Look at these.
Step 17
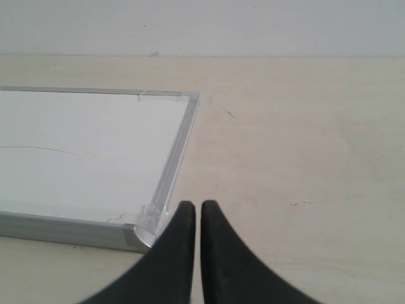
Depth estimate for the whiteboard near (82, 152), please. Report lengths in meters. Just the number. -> 0.426
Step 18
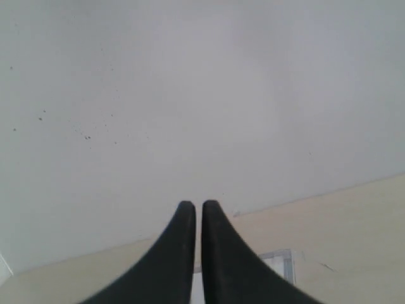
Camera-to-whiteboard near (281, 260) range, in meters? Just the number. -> 0.564
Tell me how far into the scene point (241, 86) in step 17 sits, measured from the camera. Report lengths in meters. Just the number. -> 0.552
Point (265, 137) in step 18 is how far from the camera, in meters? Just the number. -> 0.673
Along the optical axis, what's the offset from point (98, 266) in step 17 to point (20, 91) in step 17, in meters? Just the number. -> 0.290
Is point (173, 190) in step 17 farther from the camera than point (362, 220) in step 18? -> No.
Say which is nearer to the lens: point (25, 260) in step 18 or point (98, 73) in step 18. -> point (98, 73) in step 18
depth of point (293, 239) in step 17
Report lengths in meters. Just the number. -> 0.302
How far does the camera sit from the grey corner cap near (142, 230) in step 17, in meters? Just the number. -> 0.297
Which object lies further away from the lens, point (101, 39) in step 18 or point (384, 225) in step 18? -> point (101, 39) in step 18
